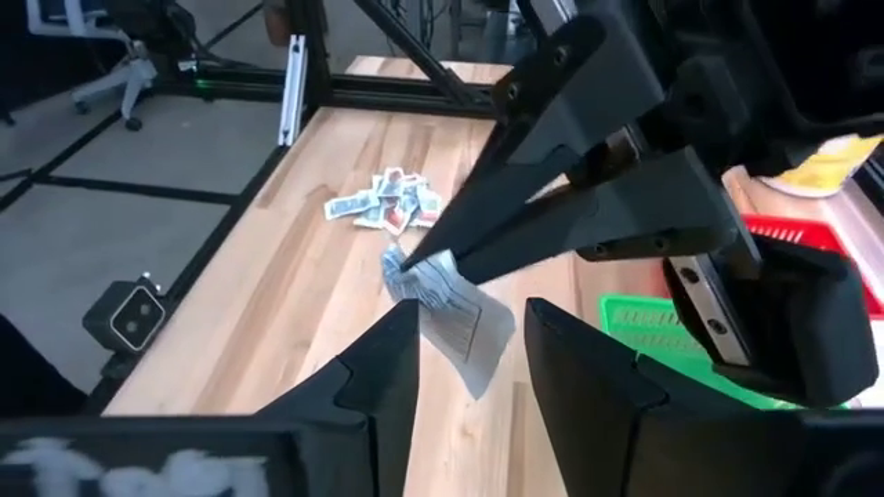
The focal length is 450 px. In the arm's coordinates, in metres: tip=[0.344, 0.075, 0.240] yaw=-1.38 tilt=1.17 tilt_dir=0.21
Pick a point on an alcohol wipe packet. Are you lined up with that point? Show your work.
Alcohol wipe packet: pixel (449, 307)
Where the gripper would land, going straight down: (484, 322)
Gap right in the picture ≈ -0.009 m
Gap up in the picture ≈ 0.003 m
Picture right, in the arm's axes = (cos(yaw), sin(yaw)) = (cos(-1.38), sin(-1.38)) = (0.190, -0.982)
Picture up, in the arm's axes = (-sin(yaw), cos(yaw)) = (0.982, 0.190)
Move = gap right × picture right + gap up × picture up = -0.009 × (0.190, -0.982) + 0.003 × (0.982, 0.190) = (0.001, 0.009) m
Goal = tip + move = (0.344, 0.075) + (0.001, 0.009) = (0.345, 0.084) m
Length of the move = √(0.001² + 0.009²) = 0.009 m
Lined up (within 0.02 m)? 0.009 < 0.02, so yes
